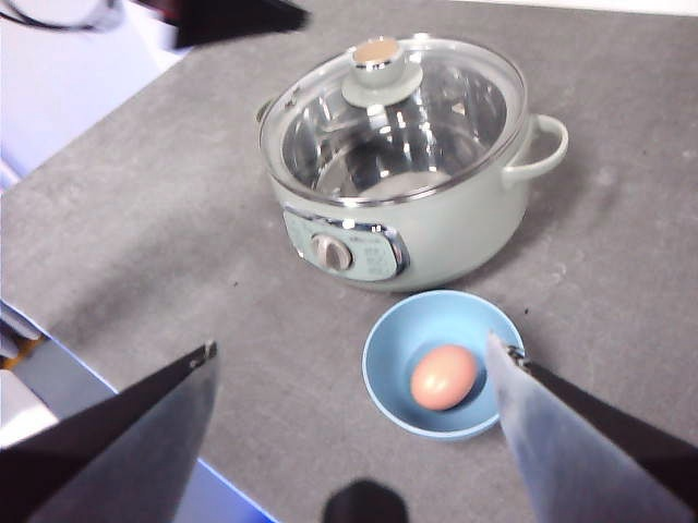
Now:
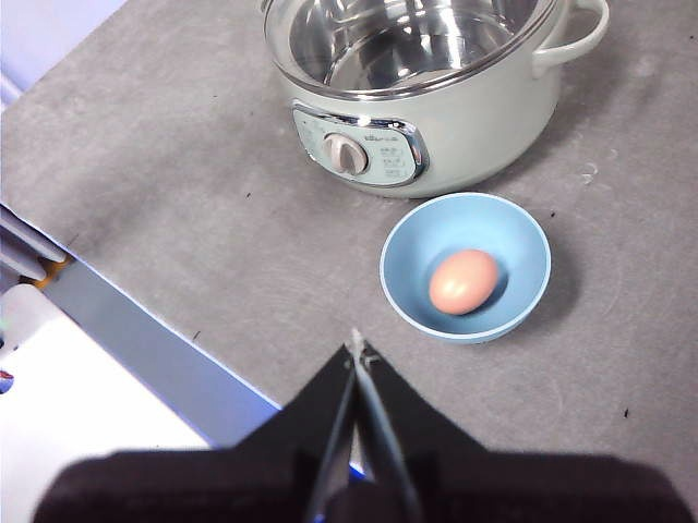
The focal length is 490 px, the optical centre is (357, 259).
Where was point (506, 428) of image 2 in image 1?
out of view
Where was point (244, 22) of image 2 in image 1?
[239, 123]
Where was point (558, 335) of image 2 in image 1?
hidden
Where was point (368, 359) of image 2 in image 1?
on the gripper
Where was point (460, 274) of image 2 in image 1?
[441, 369]
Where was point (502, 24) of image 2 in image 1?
[475, 138]
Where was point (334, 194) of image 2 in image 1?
[319, 286]
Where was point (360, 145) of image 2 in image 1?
[345, 245]
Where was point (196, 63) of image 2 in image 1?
[192, 158]
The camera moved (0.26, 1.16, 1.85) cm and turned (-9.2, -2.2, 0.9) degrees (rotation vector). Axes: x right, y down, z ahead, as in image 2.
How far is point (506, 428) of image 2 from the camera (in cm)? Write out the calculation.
Same point in image 1: out of view, so can't triangulate
Estimated depth ≈ 34.2 cm
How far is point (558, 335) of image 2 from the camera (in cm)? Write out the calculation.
Same point in image 1: hidden, so can't triangulate
Estimated depth ≈ 36.4 cm
